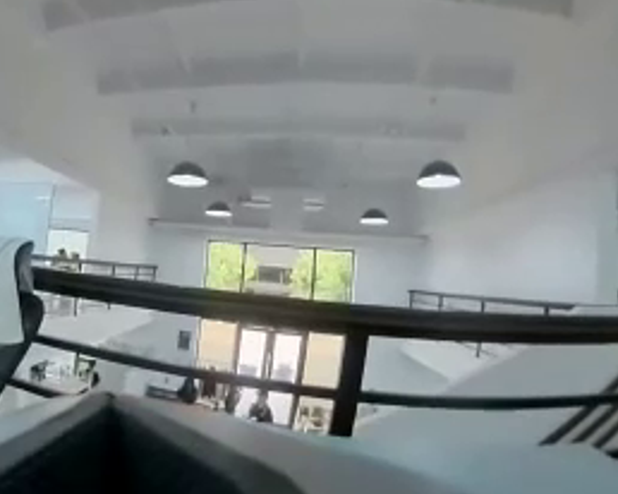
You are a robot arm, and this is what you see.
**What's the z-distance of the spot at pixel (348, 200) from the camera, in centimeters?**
It's 673.3 centimeters away.

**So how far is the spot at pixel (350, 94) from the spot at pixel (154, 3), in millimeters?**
The distance is about 2836 millimeters.

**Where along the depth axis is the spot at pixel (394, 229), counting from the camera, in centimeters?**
The depth is 674.1 centimeters.

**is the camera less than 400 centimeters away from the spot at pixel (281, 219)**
Nope

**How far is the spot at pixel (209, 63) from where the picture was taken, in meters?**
It's roughly 4.246 meters from the lens.

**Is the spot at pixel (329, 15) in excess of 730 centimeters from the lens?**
Nope

